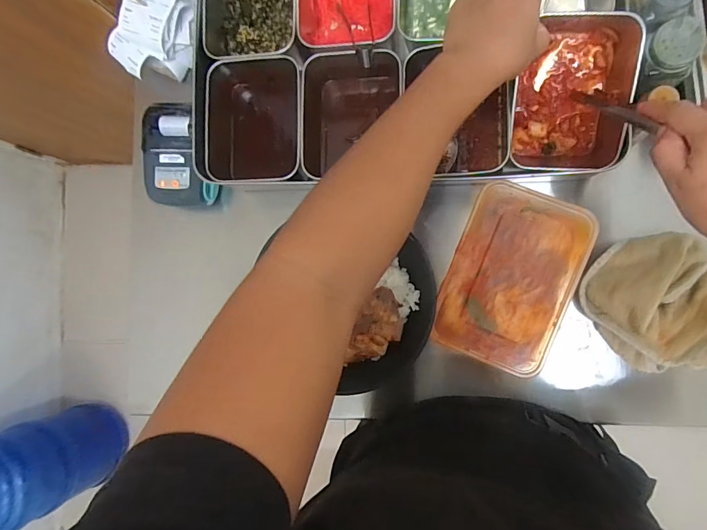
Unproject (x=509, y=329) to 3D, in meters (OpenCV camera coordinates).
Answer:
(0.152, 0.063, 0.392)

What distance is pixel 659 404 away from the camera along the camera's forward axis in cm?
55.2

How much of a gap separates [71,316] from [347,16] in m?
1.45

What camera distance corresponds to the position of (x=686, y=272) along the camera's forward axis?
0.37m

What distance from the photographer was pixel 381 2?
47.4 cm

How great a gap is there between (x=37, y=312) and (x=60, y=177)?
1.387 ft

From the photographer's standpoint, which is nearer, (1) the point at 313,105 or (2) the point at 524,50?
(2) the point at 524,50

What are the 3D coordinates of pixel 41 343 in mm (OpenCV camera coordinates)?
(-972, 246, 1430)

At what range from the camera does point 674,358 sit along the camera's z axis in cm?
37.4

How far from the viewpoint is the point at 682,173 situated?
255 mm

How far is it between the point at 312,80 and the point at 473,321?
30.1 centimetres

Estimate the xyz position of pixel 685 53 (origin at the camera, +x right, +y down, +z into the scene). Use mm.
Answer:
(279, -177, 326)

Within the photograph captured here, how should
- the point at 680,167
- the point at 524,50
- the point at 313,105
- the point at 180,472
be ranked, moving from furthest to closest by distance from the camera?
the point at 313,105, the point at 524,50, the point at 680,167, the point at 180,472

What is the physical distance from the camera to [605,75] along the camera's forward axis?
396mm

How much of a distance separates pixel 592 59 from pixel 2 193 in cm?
144.7

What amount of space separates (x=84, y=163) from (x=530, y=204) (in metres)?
1.50

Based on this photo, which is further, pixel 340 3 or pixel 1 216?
pixel 1 216

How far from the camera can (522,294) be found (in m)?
0.39

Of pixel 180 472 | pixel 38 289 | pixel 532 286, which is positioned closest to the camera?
pixel 180 472

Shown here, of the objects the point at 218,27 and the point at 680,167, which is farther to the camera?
the point at 218,27

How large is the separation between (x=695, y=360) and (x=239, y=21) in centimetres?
60.5

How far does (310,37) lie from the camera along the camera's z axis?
0.47 meters

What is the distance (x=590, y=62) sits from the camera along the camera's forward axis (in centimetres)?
39.6
